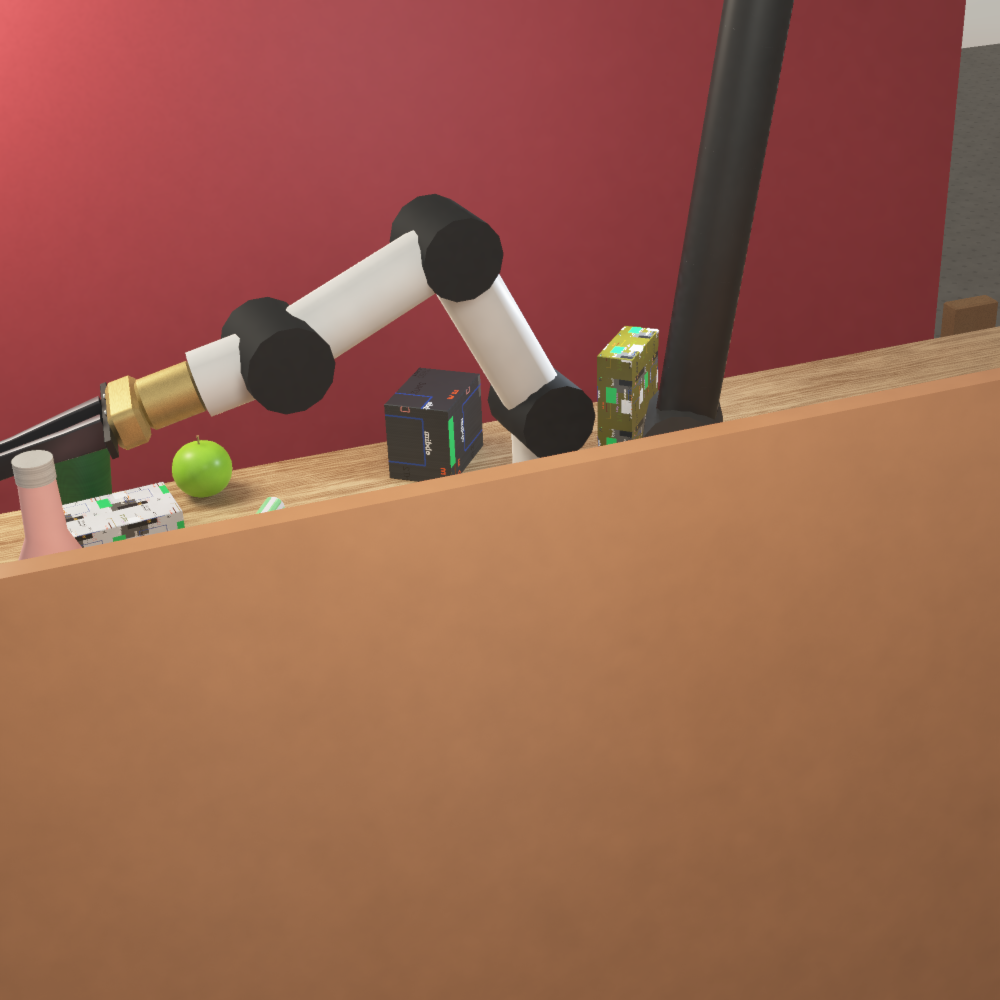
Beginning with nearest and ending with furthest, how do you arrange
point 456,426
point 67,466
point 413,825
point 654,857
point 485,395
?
point 413,825 → point 654,857 → point 67,466 → point 456,426 → point 485,395

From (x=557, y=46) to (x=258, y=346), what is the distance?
1005mm

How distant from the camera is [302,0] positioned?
200.1 cm

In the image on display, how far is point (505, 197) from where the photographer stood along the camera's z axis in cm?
221.0

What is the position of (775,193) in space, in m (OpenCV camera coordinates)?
(0.405, -0.450, 2.355)

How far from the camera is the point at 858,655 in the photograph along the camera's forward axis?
134.0cm

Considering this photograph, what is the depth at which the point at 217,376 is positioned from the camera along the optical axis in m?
1.325

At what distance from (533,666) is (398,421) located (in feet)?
1.975

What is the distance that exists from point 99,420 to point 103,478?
15.25 inches

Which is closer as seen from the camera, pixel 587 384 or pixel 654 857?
pixel 654 857

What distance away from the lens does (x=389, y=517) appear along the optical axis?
1126 millimetres

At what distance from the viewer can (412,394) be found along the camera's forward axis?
1788 mm

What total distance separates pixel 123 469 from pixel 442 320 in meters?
0.487

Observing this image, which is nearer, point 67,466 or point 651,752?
point 651,752

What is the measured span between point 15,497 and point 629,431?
0.926m

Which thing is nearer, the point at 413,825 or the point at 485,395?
the point at 413,825

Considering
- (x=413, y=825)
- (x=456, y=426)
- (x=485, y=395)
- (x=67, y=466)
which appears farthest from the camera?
(x=485, y=395)

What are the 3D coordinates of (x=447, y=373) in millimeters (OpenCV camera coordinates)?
(-60, -145, 1837)

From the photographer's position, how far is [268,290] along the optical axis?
2150mm

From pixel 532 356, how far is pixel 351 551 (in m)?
0.422

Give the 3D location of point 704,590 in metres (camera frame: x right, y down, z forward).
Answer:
(0.160, 0.071, 1.252)

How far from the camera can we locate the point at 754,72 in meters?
1.280

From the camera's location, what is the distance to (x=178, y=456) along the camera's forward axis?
1.763 metres
